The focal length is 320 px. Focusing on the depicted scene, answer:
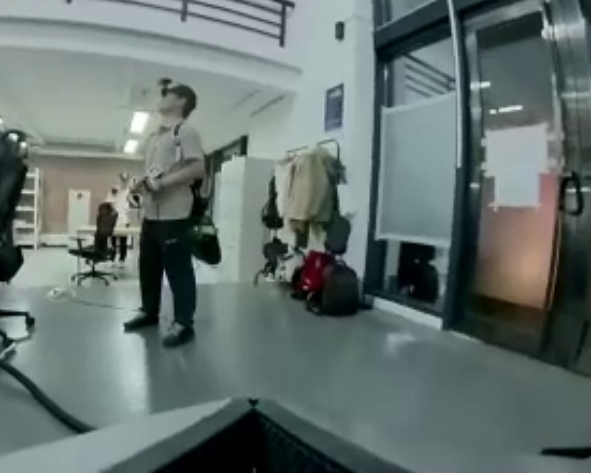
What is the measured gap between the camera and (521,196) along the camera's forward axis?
2.096 m

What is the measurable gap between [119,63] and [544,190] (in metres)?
4.089

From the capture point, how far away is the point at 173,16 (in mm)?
3251

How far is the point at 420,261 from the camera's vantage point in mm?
2959

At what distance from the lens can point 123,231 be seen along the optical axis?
471.2cm

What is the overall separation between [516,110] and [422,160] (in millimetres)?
924

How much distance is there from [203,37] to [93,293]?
117.10 inches

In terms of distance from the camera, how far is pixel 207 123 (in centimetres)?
581.1

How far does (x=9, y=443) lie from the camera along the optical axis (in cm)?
72.5

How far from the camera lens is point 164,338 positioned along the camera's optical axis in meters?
1.831

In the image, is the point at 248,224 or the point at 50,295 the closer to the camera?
the point at 50,295

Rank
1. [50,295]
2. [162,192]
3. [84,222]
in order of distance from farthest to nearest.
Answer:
[84,222] > [50,295] > [162,192]

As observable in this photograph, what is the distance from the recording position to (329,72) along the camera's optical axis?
3395 mm

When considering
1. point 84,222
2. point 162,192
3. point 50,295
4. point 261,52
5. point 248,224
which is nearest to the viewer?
point 162,192

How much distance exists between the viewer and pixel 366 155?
3213 mm

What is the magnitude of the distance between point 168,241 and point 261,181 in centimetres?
265.3

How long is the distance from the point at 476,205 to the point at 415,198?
605 millimetres

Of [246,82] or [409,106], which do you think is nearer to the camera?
[409,106]

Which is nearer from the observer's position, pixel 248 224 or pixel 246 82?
pixel 246 82

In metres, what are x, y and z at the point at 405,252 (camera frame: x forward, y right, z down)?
(3.113, 1.067, 0.154)

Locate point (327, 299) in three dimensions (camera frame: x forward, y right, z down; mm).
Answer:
(2793, 285, 550)

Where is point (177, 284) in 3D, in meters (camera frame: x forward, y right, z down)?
(1.862, -0.715, 0.297)

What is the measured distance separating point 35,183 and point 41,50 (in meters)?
4.647
